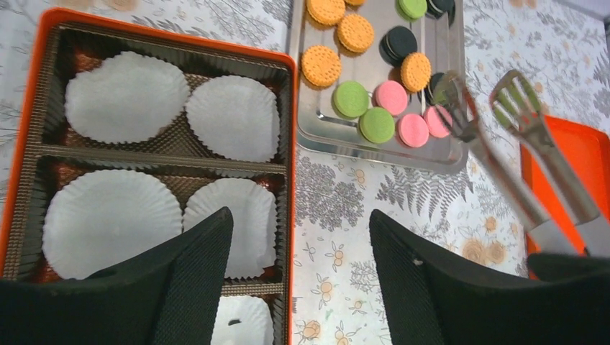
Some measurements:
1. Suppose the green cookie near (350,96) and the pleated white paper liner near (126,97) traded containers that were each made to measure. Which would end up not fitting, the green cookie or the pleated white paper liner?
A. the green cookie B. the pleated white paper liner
B. the pleated white paper liner
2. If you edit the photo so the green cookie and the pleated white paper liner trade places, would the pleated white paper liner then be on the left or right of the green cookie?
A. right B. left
A. right
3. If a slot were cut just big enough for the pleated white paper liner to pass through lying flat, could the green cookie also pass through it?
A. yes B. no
A. yes
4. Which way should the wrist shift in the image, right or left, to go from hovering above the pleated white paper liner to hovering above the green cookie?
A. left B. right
B. right
